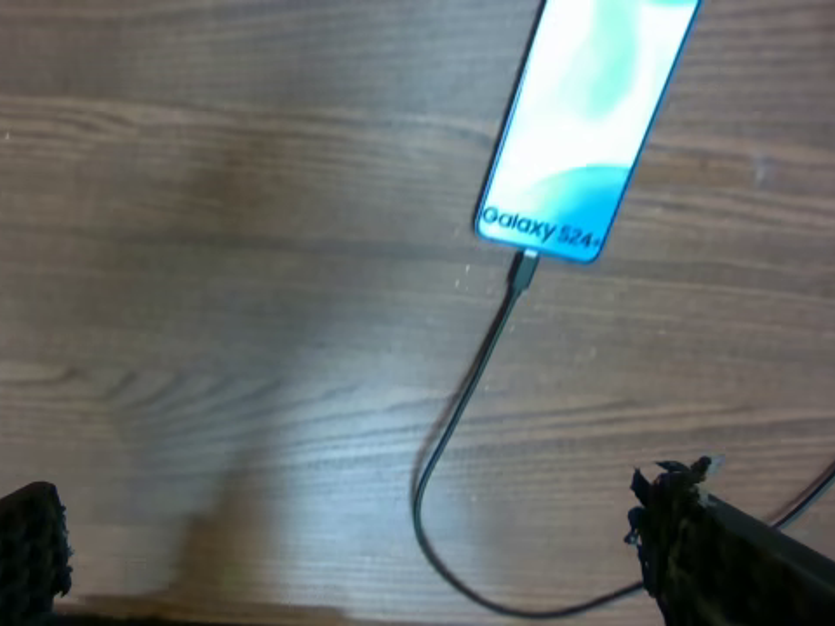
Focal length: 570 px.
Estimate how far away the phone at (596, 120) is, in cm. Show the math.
Actual span ≈ 7.5 cm
Edge pixels: (515, 94), (646, 136)
Apparent span = √((646 − 515)² + (136 − 94)²) = 138 px
Depth = focal length × actual span / apparent span = 570 × 7.5 / 138 = 31.0 cm
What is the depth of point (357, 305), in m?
0.34
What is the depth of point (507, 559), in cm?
40.4
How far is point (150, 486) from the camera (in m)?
0.39
